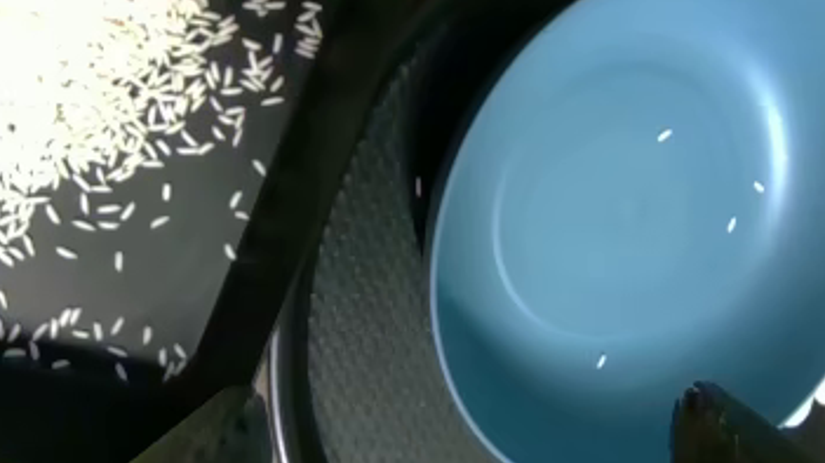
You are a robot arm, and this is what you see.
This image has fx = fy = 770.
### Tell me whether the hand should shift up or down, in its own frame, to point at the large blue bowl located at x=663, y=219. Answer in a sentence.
To aim directly at the large blue bowl located at x=663, y=219, the end effector must shift, in its own frame, down.

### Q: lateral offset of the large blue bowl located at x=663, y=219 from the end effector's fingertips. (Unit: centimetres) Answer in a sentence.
The off-center distance of the large blue bowl located at x=663, y=219 from the gripper centerline is 8.0 centimetres right.

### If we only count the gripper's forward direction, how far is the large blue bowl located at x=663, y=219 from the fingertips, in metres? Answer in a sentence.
The gripper's remaining advance to be level with the large blue bowl located at x=663, y=219 is 0.206 metres.

